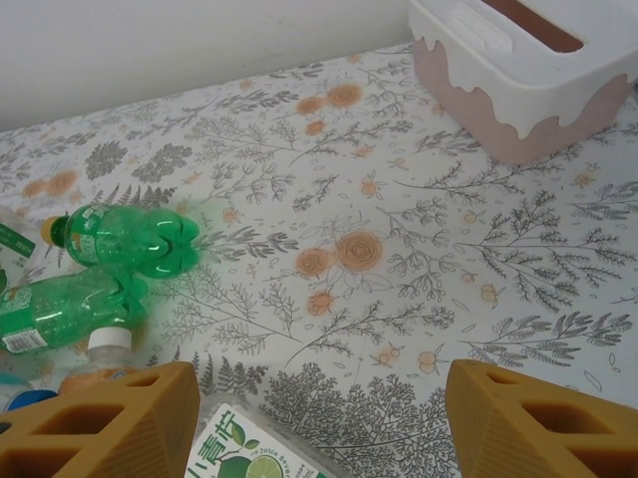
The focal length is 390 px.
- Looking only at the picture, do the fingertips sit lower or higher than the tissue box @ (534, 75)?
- Lower
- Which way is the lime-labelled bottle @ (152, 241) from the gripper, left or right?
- Left
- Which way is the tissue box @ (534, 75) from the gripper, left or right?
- Right
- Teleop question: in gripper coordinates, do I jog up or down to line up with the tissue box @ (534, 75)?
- Up
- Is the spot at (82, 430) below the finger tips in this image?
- Yes
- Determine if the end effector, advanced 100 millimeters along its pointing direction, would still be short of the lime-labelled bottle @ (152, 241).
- Yes
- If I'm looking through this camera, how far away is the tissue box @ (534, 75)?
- 277 millimeters
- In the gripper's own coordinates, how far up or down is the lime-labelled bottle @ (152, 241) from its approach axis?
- 74 millimeters down
